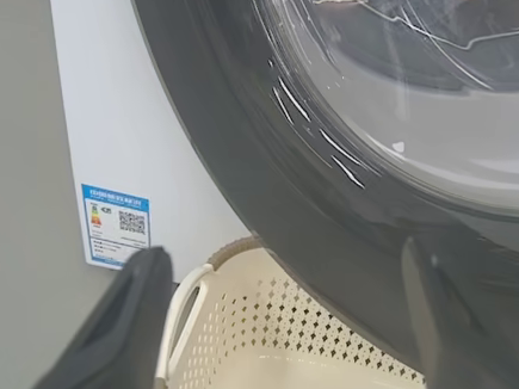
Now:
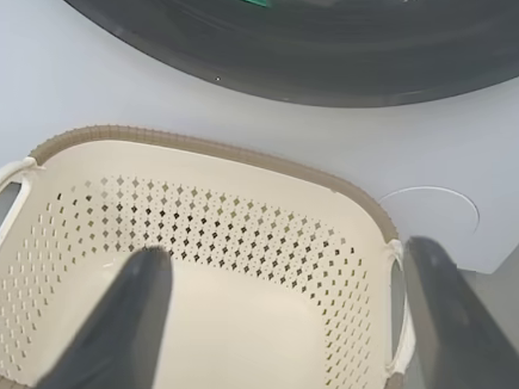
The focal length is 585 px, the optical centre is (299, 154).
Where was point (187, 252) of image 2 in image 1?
[325, 347]
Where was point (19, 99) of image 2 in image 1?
[191, 211]
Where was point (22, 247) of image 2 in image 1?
[198, 341]
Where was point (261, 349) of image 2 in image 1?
out of view
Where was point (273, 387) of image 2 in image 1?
out of view
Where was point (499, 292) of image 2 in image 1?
out of view
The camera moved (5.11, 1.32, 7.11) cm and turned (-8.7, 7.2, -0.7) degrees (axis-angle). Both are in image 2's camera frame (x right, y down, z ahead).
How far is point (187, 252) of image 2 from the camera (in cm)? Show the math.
Match in image 1: (325, 347)
Lens distortion: small
Corrected for the turn = (325, 347) rotated by (8.7, -7.2, 0.7) degrees = (250, 253)
Disparity in x = 250 − 187 = 63 px
Pixels from centre = 250 − 299 = -49 px
Depth = (focal length × move right − pixels from centre × move ahead) ÷ disparity = (585 × 5.11 − (-49) × 7.11) ÷ 63 = (2989.35 − (-348.39)) ÷ 63 = 3337.74 ÷ 63 = 53.0 cm
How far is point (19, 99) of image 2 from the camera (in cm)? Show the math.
Match in image 1: (191, 211)
Lens distortion: small
Corrected for the turn = (191, 211) rotated by (8.7, -7.2, 0.7) degrees = (113, 120)
Disparity in x = 113 − 19 = 94 px
Pixels from centre = 113 − 299 = -186 px
Depth = (focal length × move right − pixels from centre × move ahead) ÷ disparity = (585 × 5.11 − (-186) × 7.11) ÷ 94 = (2989.35 − (-1322.46)) ÷ 94 = 4311.81 ÷ 94 = 45.9 cm
